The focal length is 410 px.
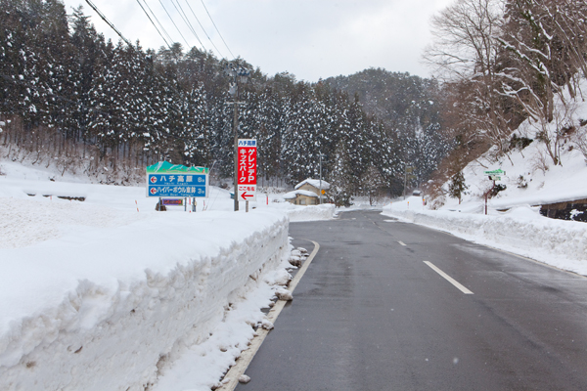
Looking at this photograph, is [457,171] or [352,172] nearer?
[457,171]

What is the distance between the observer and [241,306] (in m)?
5.82

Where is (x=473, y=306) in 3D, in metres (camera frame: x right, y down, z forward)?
(2.68, 1.66, 6.11)

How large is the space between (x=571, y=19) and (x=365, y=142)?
48828 mm

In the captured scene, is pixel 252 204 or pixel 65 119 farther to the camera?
pixel 65 119

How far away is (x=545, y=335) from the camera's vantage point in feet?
15.8

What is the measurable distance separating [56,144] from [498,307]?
5502 cm

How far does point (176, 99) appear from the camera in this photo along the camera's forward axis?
6097 centimetres

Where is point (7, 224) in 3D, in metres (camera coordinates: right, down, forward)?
(-9.56, 0.96, 13.66)

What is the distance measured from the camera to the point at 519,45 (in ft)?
106

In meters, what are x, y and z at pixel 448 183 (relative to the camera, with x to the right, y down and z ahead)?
(15.77, -1.24, 41.59)

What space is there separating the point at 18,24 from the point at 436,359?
63298 mm

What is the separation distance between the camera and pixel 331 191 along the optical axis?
217ft

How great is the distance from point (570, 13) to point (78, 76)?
168ft

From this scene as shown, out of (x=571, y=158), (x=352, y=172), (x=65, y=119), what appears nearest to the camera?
(x=571, y=158)

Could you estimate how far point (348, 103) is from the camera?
257 feet

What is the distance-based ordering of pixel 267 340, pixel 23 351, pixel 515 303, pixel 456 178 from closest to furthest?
pixel 23 351 → pixel 267 340 → pixel 515 303 → pixel 456 178

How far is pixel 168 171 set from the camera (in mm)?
15477

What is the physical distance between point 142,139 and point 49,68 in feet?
42.4

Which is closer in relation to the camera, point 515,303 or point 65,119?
point 515,303

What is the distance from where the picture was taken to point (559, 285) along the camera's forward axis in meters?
7.65

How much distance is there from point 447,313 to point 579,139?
2683 cm

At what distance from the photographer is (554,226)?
11875 mm
